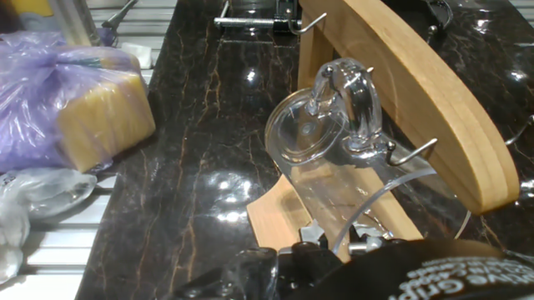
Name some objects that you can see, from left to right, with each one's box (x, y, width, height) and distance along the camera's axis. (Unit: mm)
1. clear plastic bag: [0, 32, 155, 140]; 360 mm
2. purple plastic bag: [0, 32, 140, 140]; 349 mm
3. clear plastic bag: [0, 168, 97, 116]; 350 mm
4. yellow sponge: [57, 72, 98, 100]; 393 mm
5. wooden mug rack: [248, 0, 271, 249]; 172 mm

